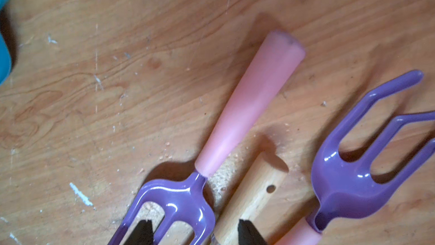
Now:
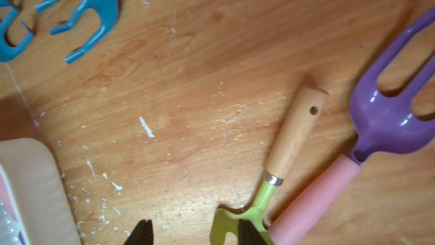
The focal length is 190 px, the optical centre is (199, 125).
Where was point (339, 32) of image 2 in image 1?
[300, 89]
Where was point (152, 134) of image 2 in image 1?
[89, 202]
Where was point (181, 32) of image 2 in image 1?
[108, 82]
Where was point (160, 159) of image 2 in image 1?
[104, 228]
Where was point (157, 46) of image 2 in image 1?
[78, 99]
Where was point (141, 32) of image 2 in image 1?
[53, 80]
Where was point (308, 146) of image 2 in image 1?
[269, 207]
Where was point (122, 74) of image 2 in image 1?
[36, 133]
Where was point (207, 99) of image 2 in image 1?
[153, 162]
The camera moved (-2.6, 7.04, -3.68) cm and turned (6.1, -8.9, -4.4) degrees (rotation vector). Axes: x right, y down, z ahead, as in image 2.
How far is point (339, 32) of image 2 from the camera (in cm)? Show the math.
In image 1: (300, 89)
Lens distortion: small, but non-square pixels can throw off triangulation
Depth ≈ 16.2 cm
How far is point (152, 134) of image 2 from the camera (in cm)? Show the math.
In image 1: (89, 202)
Lens distortion: small, but non-square pixels can throw off triangulation
Depth ≈ 22.4 cm
